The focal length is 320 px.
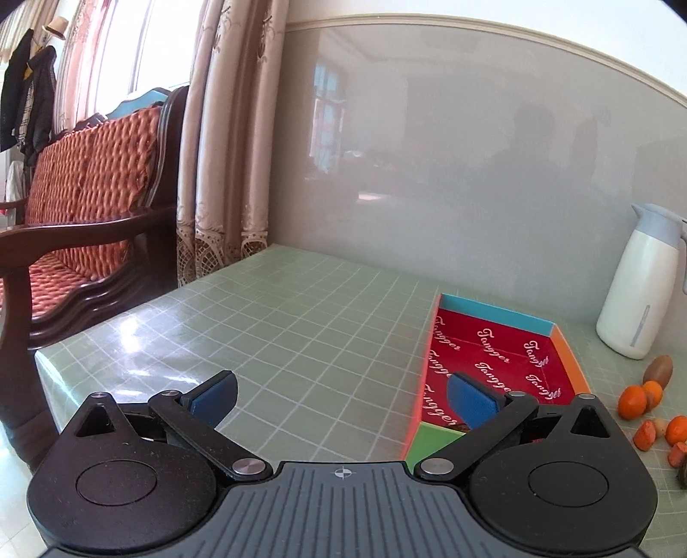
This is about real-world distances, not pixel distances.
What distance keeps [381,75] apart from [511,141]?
0.283m

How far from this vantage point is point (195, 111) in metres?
0.530

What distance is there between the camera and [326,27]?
1.725 ft

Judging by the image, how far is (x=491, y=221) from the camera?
1.774 feet

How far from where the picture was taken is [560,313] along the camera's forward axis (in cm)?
52.9

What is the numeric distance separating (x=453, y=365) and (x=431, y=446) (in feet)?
0.556

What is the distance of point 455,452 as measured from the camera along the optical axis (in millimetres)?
65

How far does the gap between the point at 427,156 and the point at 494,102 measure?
0.175 m

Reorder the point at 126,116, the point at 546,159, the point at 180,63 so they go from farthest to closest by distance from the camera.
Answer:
the point at 180,63, the point at 126,116, the point at 546,159

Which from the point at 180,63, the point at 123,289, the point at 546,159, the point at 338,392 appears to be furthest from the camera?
the point at 180,63

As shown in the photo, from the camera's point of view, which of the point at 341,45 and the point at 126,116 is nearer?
the point at 341,45

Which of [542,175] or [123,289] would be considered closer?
[542,175]

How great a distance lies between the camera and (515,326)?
36.8 cm

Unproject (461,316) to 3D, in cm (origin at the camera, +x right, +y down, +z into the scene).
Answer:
(15.0, 2.7, 38.8)

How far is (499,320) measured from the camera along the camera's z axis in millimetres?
373

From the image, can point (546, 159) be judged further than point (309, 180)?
No

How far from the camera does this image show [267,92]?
55.6cm

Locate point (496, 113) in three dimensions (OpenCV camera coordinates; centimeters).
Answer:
(28.2, -33.6, 47.1)

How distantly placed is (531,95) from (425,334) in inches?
18.99

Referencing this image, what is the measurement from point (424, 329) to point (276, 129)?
54.7 cm

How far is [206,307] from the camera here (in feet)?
1.287

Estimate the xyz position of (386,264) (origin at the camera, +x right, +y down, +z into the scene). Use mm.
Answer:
(89, -64, 650)

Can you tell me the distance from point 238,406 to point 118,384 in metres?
0.120
